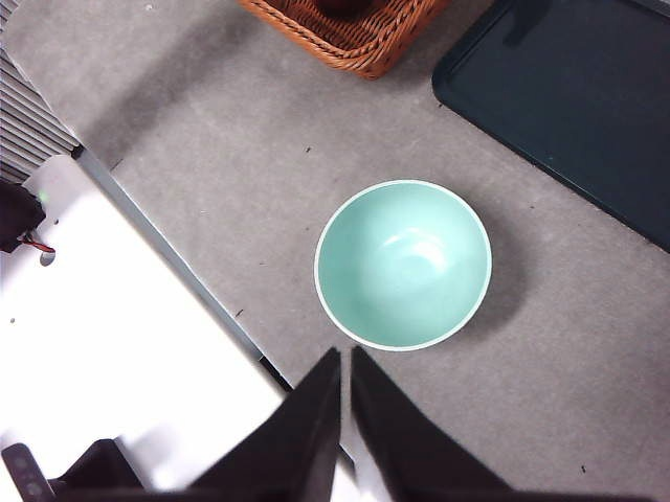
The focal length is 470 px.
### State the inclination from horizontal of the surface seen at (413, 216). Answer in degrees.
61

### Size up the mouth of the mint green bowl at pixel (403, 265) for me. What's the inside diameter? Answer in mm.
110

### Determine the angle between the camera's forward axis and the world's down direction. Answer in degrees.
25

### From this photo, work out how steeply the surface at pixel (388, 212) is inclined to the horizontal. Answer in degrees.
69

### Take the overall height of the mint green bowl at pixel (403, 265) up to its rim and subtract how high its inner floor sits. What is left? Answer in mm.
58

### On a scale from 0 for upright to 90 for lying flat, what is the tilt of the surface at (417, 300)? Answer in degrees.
68

